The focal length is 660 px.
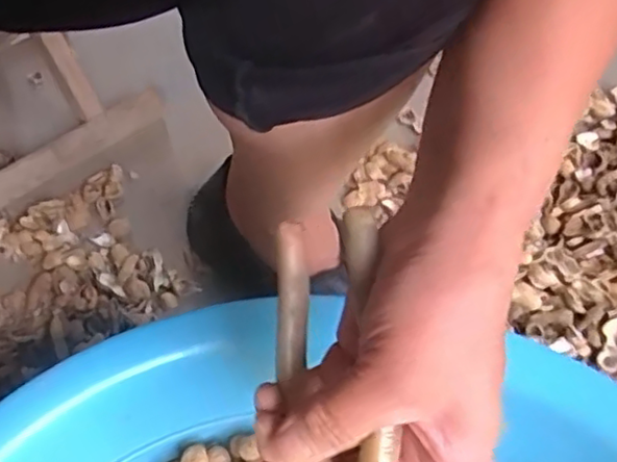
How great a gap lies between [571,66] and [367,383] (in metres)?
0.130

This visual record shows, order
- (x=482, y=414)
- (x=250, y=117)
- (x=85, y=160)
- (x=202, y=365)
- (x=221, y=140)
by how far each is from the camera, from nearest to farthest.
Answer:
(x=482, y=414), (x=250, y=117), (x=202, y=365), (x=85, y=160), (x=221, y=140)

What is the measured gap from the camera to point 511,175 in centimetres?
24.0

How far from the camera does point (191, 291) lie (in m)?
0.529

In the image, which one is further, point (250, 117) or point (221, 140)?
point (221, 140)

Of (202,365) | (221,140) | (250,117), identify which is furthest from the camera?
(221,140)

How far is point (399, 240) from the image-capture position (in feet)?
0.823

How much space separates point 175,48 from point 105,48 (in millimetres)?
81

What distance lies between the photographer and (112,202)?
1.877 ft

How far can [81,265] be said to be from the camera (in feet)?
1.726

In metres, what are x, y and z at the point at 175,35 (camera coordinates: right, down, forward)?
(-0.137, -0.193, 0.675)

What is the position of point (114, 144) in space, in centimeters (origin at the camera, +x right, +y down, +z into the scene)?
(-18.1, -7.9, 60.1)

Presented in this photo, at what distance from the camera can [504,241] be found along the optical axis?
0.778ft

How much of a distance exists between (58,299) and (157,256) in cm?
8.9

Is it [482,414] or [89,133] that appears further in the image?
[89,133]

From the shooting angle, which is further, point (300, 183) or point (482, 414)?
point (300, 183)

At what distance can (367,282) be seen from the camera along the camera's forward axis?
25.2 cm

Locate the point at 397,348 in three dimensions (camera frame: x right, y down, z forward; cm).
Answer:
(2.8, 3.9, 22.2)

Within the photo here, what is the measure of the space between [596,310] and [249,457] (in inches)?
11.80

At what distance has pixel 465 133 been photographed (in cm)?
24.6

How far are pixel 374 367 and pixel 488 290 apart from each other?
45 mm

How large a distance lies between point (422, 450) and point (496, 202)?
92 millimetres

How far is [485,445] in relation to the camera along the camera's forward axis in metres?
0.241
